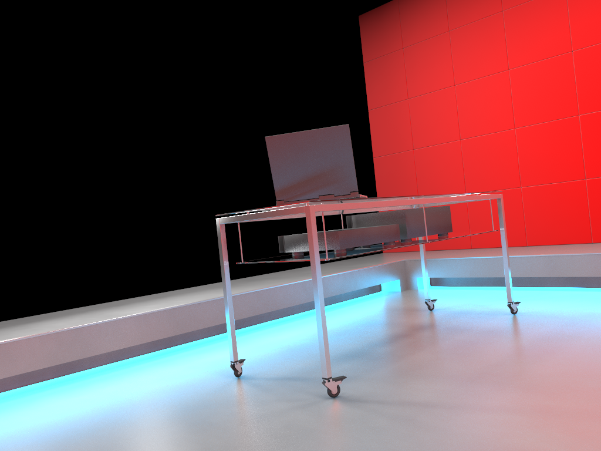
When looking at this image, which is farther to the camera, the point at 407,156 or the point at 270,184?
the point at 407,156

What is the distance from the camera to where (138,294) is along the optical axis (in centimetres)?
349

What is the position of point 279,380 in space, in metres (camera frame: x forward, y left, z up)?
(2.08, 0.08, -0.62)

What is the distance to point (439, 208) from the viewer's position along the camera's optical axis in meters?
2.70

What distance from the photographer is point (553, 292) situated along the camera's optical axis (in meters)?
3.47

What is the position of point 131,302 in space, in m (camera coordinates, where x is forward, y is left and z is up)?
(3.19, 1.03, -0.47)

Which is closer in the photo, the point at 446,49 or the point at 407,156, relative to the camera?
the point at 446,49

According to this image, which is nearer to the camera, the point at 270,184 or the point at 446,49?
the point at 270,184

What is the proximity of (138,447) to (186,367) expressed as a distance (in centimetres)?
91

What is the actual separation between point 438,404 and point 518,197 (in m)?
3.21

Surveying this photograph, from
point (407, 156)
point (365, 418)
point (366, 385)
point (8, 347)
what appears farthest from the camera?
point (407, 156)

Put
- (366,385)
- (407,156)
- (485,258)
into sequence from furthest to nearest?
(407,156)
(485,258)
(366,385)

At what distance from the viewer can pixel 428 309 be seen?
331 cm

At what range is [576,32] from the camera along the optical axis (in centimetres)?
402

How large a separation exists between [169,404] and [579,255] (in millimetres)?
2748

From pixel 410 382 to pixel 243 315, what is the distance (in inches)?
55.5

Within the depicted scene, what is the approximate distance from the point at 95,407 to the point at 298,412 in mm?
820

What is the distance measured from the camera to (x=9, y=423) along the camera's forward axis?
1.89 metres

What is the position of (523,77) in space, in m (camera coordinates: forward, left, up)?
(4.32, -1.85, 1.22)

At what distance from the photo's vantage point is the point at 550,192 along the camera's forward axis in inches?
167

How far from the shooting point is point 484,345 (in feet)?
7.55

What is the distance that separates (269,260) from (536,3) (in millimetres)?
3488

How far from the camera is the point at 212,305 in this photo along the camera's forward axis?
9.66ft
